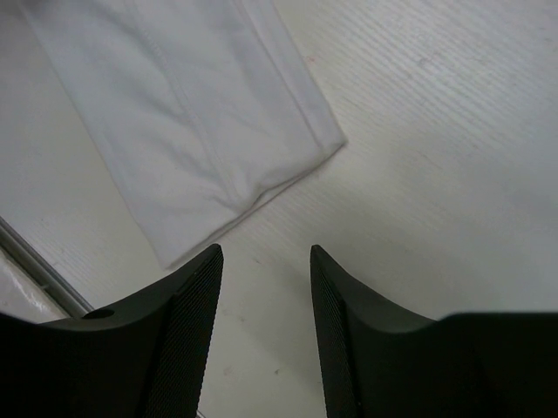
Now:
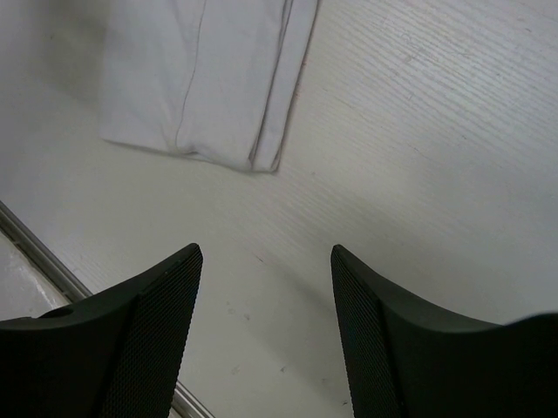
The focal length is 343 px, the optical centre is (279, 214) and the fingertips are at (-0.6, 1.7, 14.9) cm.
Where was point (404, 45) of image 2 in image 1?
[420, 47]
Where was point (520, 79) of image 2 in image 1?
[536, 91]
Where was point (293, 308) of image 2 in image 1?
[286, 308]
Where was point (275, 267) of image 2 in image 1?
[270, 268]
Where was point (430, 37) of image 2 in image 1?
[447, 41]
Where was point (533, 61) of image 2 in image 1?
[550, 73]
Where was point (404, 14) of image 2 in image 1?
[421, 13]
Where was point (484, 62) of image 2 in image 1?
[500, 70]
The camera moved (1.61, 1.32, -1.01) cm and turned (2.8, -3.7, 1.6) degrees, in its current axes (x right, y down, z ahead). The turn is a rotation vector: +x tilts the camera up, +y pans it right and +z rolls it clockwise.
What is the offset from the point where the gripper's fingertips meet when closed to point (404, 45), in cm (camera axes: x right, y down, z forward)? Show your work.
Match in image 1: (420, 47)
Lens distortion: small
Corrected for the turn = (420, 47) rotated by (-2.8, 3.7, -1.6) degrees = (438, 59)
Shift in x = 438 - 404 = 34 px
Pixels from centre = 438 - 279 = 159 px
Depth = (focal length * move right - pixels from centre * move ahead) / shift = (343 * 1.61 - 159 * (-1.01)) / 34 = (552.23 - (-160.59)) / 34 = 712.82 / 34 = 21.0 cm
Right of the camera ≈ 7.8 cm
Down from the camera ≈ -10.5 cm
From the fingertips = (right, down, depth) - fingertips = (7.8, -10.5, 21.0) - (-0.6, 1.7, 14.9) = (8.4, -12.2, 6.1) cm
Between the fingers? no
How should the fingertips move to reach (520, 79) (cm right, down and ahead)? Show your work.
Match in image 1: (536, 91)
Lens distortion: small
Corrected for the turn = (536, 91) rotated by (-2.8, 3.7, -1.6) degrees = (564, 96)
Shift in x = 564 - 520 = 44 px
Pixels from centre = 564 - 279 = 285 px
Depth = (focal length * move right - pixels from centre * move ahead) / shift = (343 * 1.61 - 285 * (-1.01)) / 44 = (552.23 - (-287.85)) / 44 = 840.08 / 44 = 19.1 cm
Right of the camera ≈ 13.6 cm
Down from the camera ≈ -7.6 cm
From the fingertips = (right, down, depth) - fingertips = (13.6, -7.6, 19.1) - (-0.6, 1.7, 14.9) = (14.2, -9.3, 4.2) cm
Between the fingers? no
